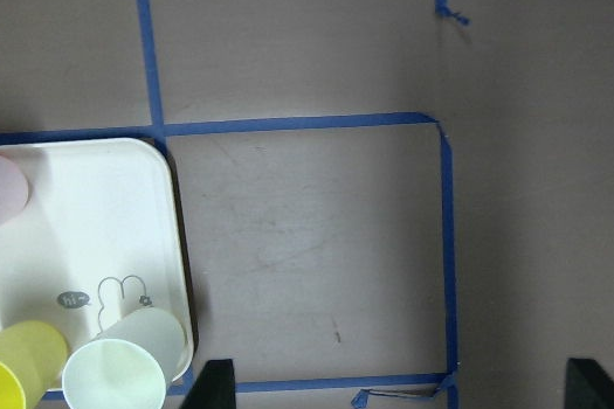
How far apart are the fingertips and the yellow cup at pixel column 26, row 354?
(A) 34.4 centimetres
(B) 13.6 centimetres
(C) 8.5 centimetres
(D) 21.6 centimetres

(A) 34.4 centimetres

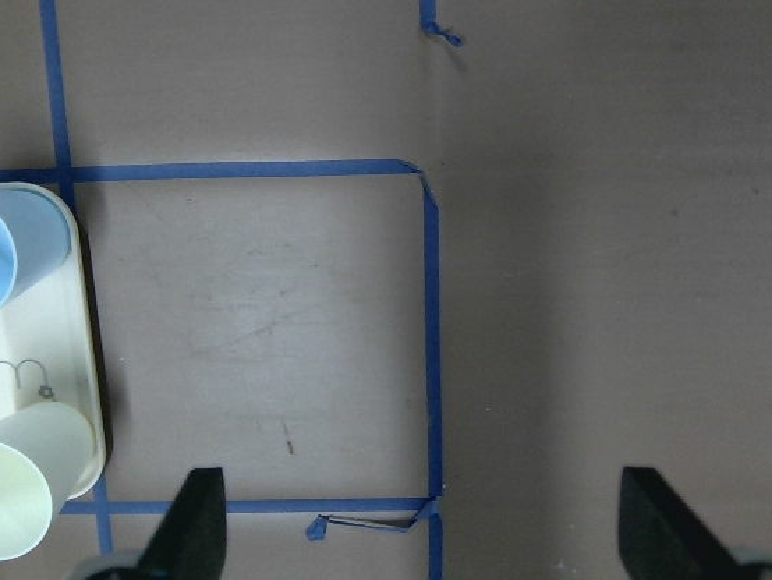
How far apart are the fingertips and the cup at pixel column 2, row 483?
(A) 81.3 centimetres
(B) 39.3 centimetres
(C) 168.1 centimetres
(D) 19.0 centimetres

(B) 39.3 centimetres

